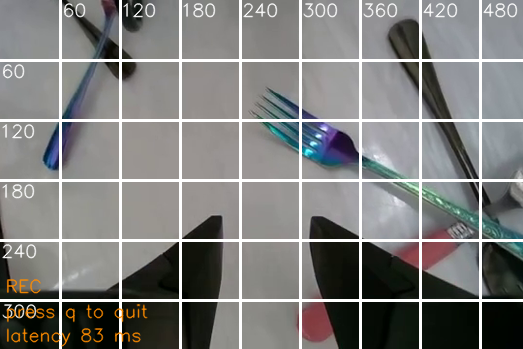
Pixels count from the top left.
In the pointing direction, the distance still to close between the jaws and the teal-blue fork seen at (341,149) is 0.086 metres.
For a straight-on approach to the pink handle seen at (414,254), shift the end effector 0.086 metres right and 0.044 metres down.
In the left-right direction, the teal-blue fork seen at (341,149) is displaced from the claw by 0.051 metres right.
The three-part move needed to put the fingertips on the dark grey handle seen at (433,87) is 0.108 metres right, 0.040 metres up and 0.100 metres forward.
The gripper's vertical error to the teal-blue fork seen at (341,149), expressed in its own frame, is 0.005 metres up.
